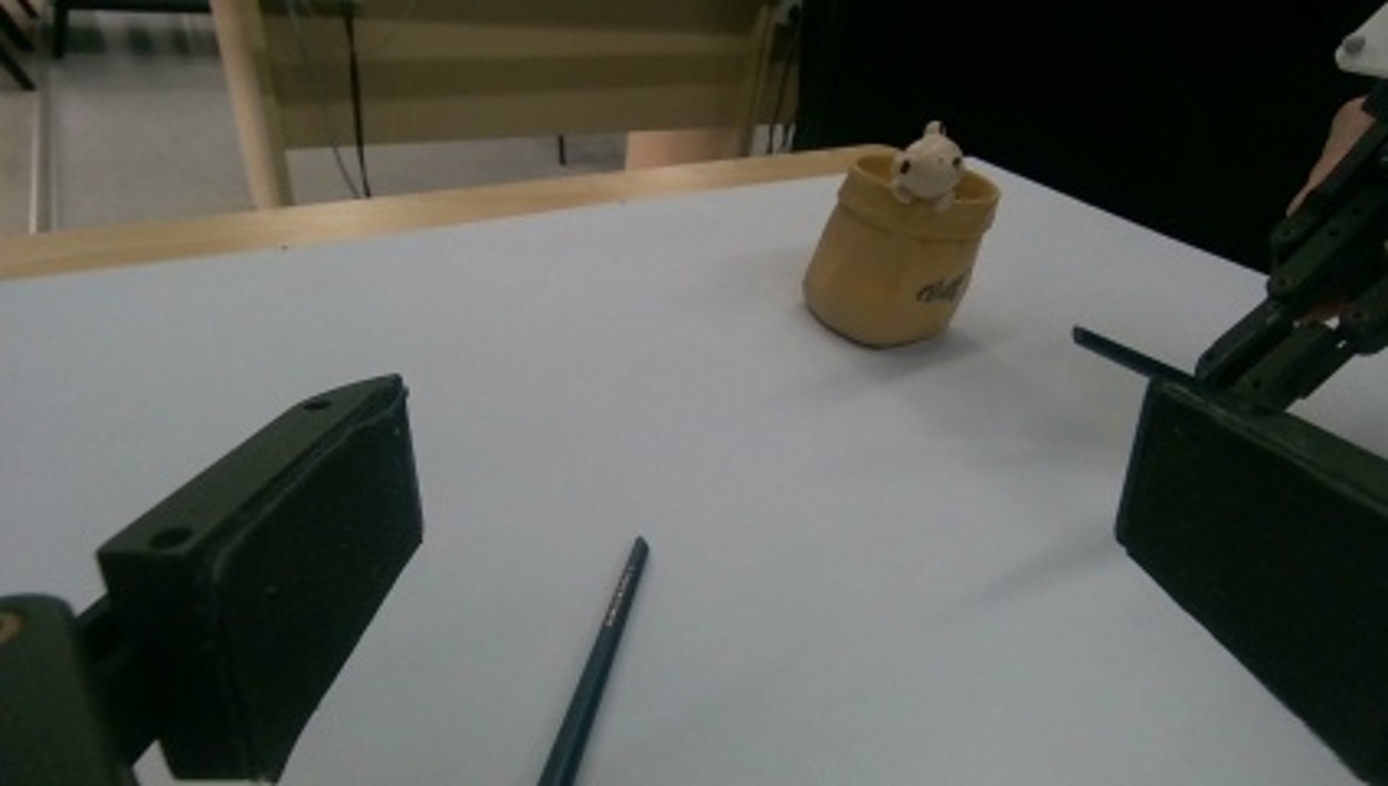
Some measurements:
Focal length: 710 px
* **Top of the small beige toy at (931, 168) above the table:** 101 mm
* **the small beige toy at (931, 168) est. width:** 28 mm
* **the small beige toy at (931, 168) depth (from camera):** 299 mm
